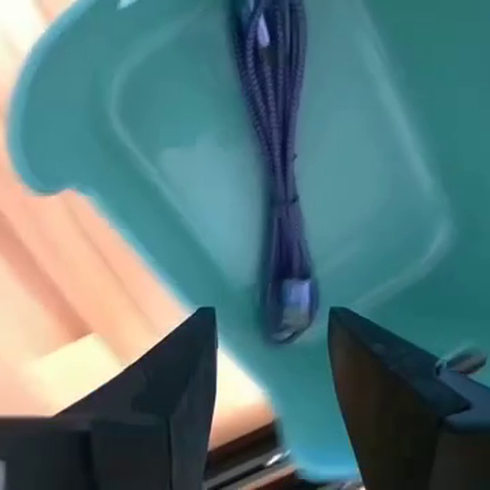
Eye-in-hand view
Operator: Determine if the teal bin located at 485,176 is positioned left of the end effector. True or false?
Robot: False
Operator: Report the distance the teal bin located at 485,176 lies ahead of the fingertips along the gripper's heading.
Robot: 4.0in from the fingertips.
